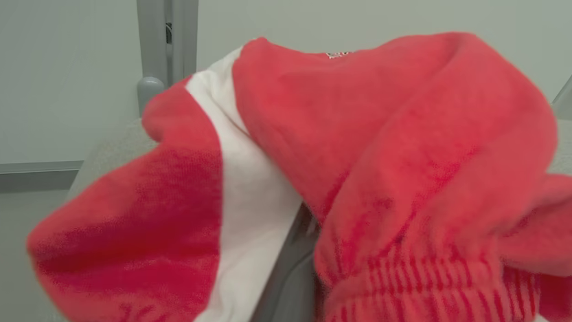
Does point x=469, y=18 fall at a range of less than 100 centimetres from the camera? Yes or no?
Yes.
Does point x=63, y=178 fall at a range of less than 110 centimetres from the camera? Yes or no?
Yes.
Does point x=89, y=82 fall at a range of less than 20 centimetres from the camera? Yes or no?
No.
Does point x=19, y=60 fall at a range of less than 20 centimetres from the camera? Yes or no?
No.
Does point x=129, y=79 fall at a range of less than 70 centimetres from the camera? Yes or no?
Yes.
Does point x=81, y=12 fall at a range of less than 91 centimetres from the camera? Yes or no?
Yes.
